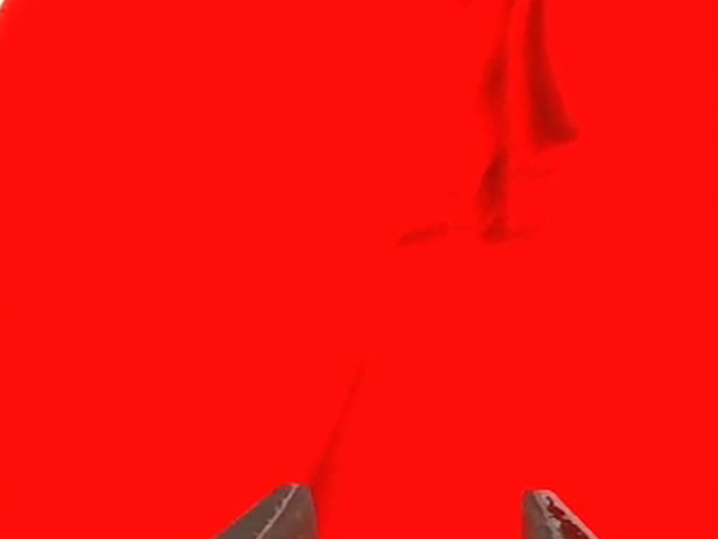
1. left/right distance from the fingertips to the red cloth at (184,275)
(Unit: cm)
Left 6.9cm
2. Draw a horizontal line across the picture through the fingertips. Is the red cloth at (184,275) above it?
Yes
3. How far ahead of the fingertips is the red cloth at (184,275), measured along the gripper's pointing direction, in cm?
9.4cm
